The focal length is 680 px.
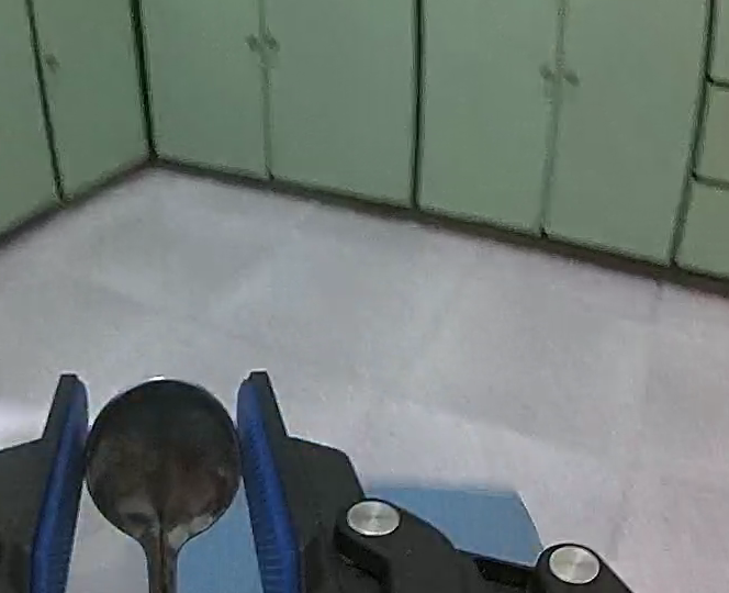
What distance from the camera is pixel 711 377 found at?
1.32m

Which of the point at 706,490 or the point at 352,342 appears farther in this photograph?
the point at 352,342

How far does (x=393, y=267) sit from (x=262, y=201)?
0.53 metres

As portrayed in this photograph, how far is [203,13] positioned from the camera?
179.4 cm

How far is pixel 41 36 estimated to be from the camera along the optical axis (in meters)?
1.56

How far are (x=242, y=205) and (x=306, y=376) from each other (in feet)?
2.64

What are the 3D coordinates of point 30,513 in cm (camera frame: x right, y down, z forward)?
(-4.1, 3.0, 7.7)

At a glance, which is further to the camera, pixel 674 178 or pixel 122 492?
pixel 674 178

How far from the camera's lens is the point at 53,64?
1.64m

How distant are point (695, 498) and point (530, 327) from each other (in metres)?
0.55

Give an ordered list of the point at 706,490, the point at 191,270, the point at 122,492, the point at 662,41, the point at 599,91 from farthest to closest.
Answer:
the point at 191,270
the point at 599,91
the point at 662,41
the point at 706,490
the point at 122,492

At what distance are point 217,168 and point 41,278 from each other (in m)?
0.74

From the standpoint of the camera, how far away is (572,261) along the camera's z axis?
172.0 centimetres

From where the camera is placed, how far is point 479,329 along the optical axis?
1455 millimetres

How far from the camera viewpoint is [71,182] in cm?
182.5

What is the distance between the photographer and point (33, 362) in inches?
49.07

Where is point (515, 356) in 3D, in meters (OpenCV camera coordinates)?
(0.317, 0.126, 1.376)

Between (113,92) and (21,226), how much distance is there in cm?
50.9

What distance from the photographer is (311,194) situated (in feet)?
6.61

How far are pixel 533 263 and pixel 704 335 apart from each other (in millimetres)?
493

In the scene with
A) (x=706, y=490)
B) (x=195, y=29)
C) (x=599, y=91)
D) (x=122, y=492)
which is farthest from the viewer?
(x=195, y=29)

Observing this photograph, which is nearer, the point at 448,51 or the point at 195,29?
the point at 448,51

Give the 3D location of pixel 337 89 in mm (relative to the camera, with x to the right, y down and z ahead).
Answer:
(-59, -550, 1756)
